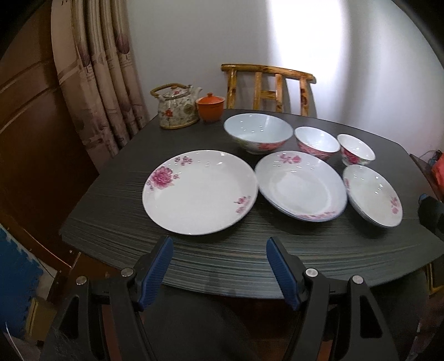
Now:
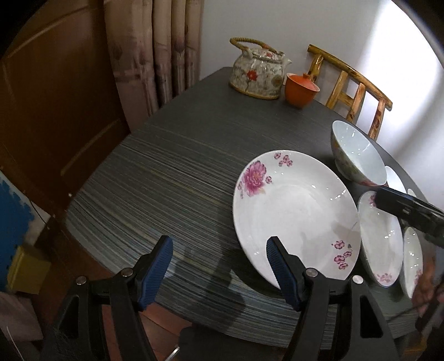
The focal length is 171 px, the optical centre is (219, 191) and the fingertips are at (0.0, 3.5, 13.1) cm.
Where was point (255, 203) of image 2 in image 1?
[165, 193]
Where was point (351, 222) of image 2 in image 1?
[248, 181]
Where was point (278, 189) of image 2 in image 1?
[184, 180]
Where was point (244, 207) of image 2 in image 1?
[155, 196]
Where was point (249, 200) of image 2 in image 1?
[159, 191]
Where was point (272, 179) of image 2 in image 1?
[178, 175]
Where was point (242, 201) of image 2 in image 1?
[153, 192]
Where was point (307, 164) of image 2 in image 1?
[204, 156]
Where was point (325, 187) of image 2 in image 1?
[224, 166]
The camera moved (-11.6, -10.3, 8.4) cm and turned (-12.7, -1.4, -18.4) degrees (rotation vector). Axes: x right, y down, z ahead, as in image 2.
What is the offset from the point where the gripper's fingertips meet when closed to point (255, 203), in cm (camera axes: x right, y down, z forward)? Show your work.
Same point in image 1: (165, 193)
Lens distortion: small
Corrected for the turn = (165, 193) rotated by (12.7, 1.4, 18.4) degrees = (176, 138)
Disparity in x = 176 - 255 = -79 px
Pixels from centre = 176 - 219 = -43 px
Depth = (focal length × move right - pixels from centre × move ahead) / disparity = (171 × (-11.6) - (-43) × 8.4) / (-79) = (-1983.6 - (-361.2)) / (-79) = -1622.4 / (-79) = 20.5 cm
Right of the camera = (x - centre x) × depth / focal length = (255 - 219) × 20.5 / 171 = 4.3 cm
Down from the camera = (y - centre y) × depth / focal length = (203 - 191) × 20.5 / 171 = 1.4 cm
From the fingertips = (right, down, depth) - fingertips = (4.3, 1.4, 20.5) - (0.0, 3.5, 13.1) = (4.3, -2.1, 7.4) cm
Between the fingers? no
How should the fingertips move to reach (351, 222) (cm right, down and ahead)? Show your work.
Same point in image 1: (248, 181)
Lens distortion: too large to triangulate
Depth ≈ 18.3 cm
Right of the camera ≈ 18.5 cm
Down from the camera ≈ 4.2 cm
From the fingertips = (right, down, depth) - fingertips = (18.5, 4.2, 18.3) - (0.0, 3.5, 13.1) = (18.5, 0.7, 5.2) cm
Between the fingers? no
